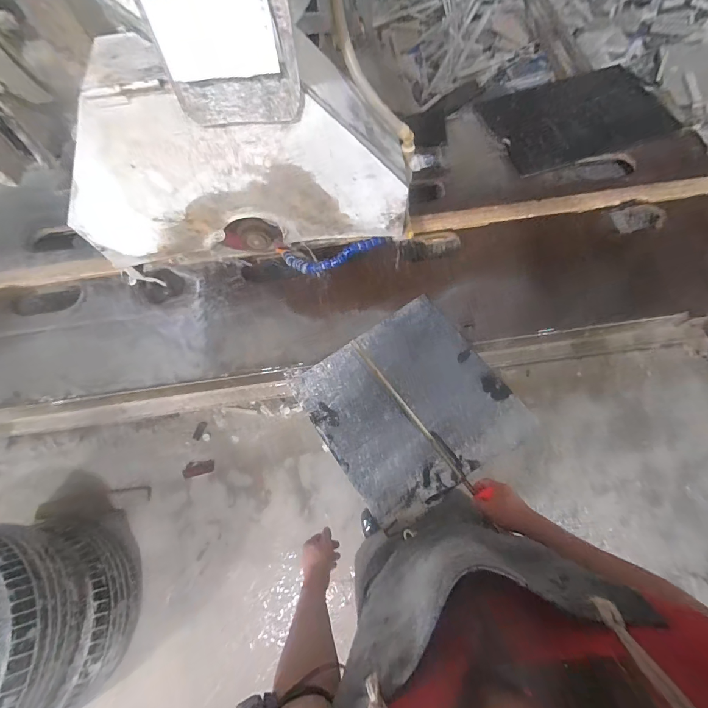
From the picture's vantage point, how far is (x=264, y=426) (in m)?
1.552

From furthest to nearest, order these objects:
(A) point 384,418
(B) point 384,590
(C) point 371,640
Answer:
(A) point 384,418, (B) point 384,590, (C) point 371,640

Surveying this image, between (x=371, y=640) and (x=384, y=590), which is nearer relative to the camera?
(x=371, y=640)

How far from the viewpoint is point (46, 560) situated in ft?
3.408

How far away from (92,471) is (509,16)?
292.4 centimetres

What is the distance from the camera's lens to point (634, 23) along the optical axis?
4.821 ft

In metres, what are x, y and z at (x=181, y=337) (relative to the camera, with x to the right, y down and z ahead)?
(-0.446, -0.042, 0.873)

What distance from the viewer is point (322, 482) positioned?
1442 mm

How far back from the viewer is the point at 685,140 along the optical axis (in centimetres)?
105.0

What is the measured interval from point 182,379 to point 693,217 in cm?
147.2

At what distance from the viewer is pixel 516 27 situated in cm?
167.1

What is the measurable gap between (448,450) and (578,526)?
1024 millimetres

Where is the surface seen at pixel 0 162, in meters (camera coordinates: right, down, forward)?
(-0.627, -0.340, 0.599)

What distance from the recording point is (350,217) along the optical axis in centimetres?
71.8

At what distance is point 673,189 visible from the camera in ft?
3.283

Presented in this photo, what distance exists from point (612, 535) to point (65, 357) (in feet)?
6.384

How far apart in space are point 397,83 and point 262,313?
0.864 metres

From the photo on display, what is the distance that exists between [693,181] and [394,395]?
1133mm

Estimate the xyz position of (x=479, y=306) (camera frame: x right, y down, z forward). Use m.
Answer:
(0.322, -0.123, 0.866)

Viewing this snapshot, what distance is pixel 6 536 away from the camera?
0.996 metres

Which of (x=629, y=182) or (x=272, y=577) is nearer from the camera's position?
(x=629, y=182)

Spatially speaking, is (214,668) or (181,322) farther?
(214,668)

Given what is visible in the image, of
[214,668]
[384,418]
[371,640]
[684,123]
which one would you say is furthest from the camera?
[214,668]
